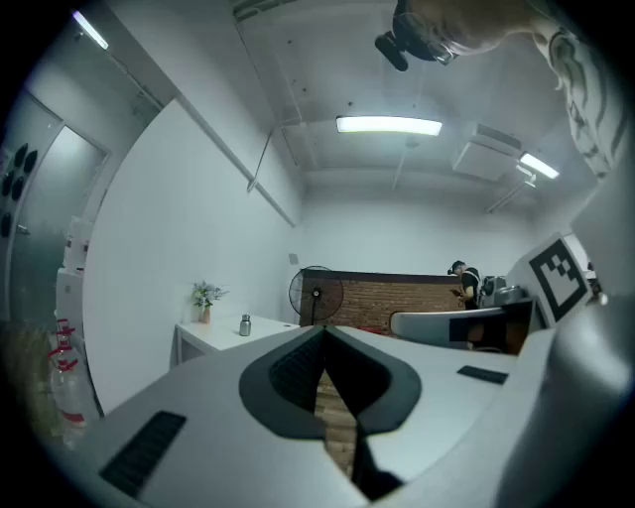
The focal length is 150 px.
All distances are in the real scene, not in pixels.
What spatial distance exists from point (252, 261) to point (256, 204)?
63.6 centimetres

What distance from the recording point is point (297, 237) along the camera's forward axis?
2582 mm

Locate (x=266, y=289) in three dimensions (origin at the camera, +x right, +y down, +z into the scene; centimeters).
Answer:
(-69.6, 45.6, 186.0)

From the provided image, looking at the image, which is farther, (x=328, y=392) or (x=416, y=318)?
(x=328, y=392)

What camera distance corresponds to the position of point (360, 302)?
95.22 inches

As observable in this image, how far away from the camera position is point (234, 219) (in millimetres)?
1265

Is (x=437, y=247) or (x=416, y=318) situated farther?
(x=437, y=247)

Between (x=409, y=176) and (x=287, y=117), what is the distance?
2.23 meters

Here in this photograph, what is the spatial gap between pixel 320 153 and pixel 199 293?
2.54 metres

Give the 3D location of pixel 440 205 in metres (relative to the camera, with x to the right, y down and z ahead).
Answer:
(2.309, -0.933, 2.380)

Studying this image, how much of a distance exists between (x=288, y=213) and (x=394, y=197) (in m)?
1.97

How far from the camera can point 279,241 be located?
2160 mm

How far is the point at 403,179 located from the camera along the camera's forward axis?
2434 millimetres

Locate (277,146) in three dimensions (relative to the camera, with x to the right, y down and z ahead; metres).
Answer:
(-0.566, -1.428, 1.701)

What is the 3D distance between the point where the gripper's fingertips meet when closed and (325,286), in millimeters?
2277

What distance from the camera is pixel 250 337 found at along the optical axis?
33.49 inches

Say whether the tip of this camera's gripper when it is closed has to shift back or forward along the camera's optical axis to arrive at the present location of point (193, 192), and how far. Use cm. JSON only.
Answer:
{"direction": "forward", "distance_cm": 71.5}

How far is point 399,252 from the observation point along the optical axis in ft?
7.64

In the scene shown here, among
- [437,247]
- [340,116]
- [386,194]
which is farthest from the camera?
[386,194]

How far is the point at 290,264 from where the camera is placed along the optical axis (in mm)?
2589

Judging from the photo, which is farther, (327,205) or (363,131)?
(327,205)

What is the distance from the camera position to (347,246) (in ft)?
8.22

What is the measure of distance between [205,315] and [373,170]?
297.1 cm

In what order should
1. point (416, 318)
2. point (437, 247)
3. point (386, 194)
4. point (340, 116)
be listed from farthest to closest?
1. point (386, 194)
2. point (437, 247)
3. point (340, 116)
4. point (416, 318)

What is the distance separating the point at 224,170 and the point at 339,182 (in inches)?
86.69

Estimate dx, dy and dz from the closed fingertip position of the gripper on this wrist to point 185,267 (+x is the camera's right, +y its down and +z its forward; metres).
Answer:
(-0.912, 0.036, 0.696)

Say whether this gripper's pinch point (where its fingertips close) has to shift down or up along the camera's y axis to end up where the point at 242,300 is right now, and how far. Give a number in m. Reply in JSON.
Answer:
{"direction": "down", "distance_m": 0.418}
